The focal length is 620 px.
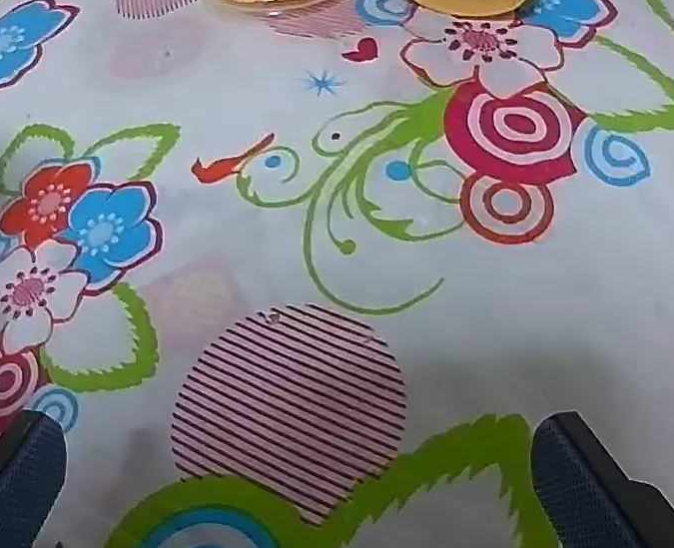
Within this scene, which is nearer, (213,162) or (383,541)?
(383,541)

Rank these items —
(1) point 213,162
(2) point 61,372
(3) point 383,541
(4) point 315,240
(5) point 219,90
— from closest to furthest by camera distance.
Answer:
(3) point 383,541
(2) point 61,372
(4) point 315,240
(1) point 213,162
(5) point 219,90

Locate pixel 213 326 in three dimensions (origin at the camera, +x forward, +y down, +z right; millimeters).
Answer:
(167, 15, -34)

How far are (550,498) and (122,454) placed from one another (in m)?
0.103

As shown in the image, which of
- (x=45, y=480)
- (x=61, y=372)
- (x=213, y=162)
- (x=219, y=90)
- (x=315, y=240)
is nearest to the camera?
(x=45, y=480)

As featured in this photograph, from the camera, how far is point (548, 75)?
0.222 metres

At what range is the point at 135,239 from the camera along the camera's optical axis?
18.8cm

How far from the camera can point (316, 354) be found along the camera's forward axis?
160 mm

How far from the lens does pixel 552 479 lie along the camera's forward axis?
0.108m

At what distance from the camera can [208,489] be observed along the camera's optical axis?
140 mm

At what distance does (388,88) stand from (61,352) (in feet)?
0.482

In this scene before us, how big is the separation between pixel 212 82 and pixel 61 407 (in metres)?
0.140

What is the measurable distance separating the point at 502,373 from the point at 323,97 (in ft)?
0.402

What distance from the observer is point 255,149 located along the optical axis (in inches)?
8.14

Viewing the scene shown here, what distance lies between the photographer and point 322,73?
23.0 cm

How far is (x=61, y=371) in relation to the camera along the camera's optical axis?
0.529 feet

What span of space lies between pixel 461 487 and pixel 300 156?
0.119 meters

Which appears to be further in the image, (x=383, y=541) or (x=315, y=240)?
(x=315, y=240)

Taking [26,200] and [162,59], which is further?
[162,59]

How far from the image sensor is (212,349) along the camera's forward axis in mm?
163

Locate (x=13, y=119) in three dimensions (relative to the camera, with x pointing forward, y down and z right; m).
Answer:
(0.232, -0.066, -0.139)

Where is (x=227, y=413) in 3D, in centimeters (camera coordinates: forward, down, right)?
(15.2, 3.6, -2.8)

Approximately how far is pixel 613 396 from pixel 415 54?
15.3 cm
